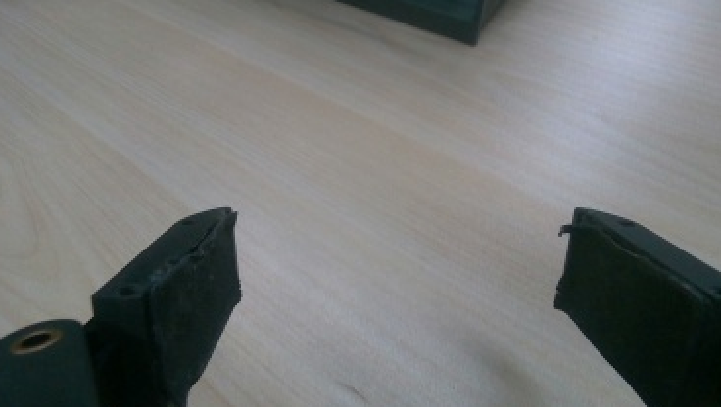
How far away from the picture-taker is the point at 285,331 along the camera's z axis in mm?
128

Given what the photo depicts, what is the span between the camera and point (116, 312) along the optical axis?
0.205 feet

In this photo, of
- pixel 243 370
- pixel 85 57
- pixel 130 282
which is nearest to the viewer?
pixel 130 282

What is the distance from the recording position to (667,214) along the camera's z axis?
0.15 meters

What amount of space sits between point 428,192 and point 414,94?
6.2cm

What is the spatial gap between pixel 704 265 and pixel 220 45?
9.22 inches

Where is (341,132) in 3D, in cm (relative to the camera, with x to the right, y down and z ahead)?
(-0.8, -3.1, 18.6)

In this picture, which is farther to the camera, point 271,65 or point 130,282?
point 271,65

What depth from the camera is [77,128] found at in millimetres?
193

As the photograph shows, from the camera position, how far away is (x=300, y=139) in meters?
0.18

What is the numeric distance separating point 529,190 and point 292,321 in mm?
100

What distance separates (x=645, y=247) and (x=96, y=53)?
0.27 meters

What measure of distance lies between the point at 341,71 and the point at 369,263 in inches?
4.49

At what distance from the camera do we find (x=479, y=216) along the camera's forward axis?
0.15 m

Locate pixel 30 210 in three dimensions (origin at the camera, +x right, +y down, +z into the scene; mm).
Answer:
(-125, 3, 160)

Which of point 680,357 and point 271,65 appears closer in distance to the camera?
point 680,357

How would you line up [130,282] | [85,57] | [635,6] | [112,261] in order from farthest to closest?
1. [635,6]
2. [85,57]
3. [112,261]
4. [130,282]

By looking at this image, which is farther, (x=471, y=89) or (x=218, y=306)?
(x=471, y=89)

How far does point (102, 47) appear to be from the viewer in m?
0.24

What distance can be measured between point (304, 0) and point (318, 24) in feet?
0.11

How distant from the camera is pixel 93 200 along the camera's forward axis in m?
0.16

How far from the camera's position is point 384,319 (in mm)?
131

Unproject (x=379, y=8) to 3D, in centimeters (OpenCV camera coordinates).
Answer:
(1.1, -11.6, 25.1)
